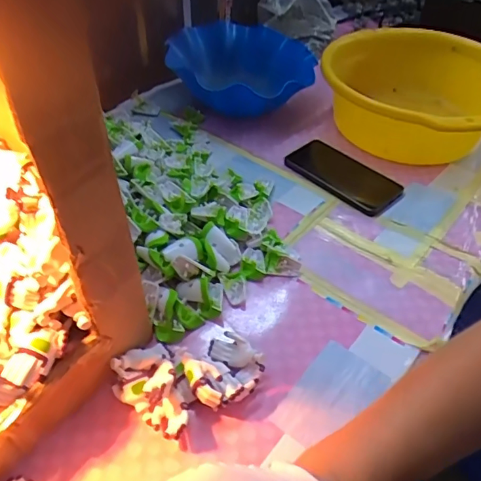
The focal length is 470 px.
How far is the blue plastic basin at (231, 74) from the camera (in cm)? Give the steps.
Opposite edges: (165, 62), (315, 79)
Actual size: about 24.7 cm
Size in pixels = sqrt((315 - 165)^2 + (79 - 62)^2) = 151 px
Depth = focal length * actual size / size in pixels = 470 * 24.7 / 151 = 76.9 cm
